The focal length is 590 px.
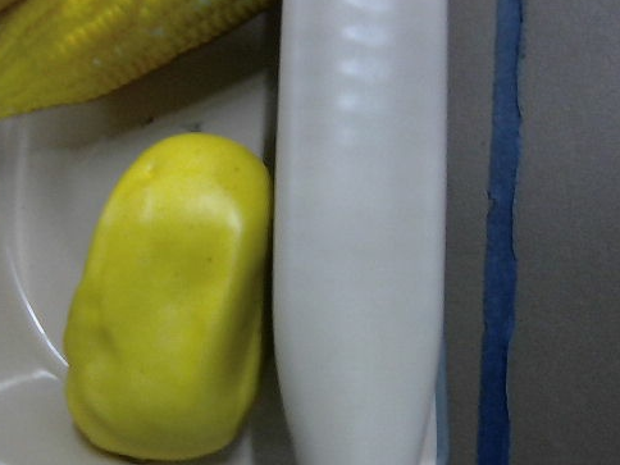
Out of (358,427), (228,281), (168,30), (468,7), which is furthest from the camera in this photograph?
(468,7)

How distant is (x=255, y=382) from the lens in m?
0.164

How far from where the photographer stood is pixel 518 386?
0.622 feet

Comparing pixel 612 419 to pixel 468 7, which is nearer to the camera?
pixel 612 419

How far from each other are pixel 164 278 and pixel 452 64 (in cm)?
12.5

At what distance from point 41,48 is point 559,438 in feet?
0.648

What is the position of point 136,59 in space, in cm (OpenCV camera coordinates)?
(-5.3, -5.3, 18.1)

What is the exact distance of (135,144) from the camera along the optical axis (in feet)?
0.703

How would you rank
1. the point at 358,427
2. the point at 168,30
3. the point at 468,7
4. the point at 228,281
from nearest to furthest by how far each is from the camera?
1. the point at 358,427
2. the point at 228,281
3. the point at 168,30
4. the point at 468,7

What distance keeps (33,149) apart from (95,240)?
8.0 cm

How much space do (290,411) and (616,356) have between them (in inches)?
4.51

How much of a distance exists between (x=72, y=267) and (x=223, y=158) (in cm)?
8.9

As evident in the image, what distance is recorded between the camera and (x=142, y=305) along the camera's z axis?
152 millimetres

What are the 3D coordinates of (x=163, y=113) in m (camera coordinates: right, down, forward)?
(-0.053, -0.043, 0.213)

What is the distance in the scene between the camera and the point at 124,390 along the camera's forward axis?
152 millimetres

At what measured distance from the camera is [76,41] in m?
0.173

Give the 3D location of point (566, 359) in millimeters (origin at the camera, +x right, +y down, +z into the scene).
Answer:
(81, 40, 187)

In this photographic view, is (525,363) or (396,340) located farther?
(525,363)

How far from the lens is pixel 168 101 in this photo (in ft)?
0.699

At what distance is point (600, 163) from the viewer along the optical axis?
0.633ft

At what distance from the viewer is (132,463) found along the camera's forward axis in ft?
0.541

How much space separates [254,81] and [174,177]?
0.067 meters
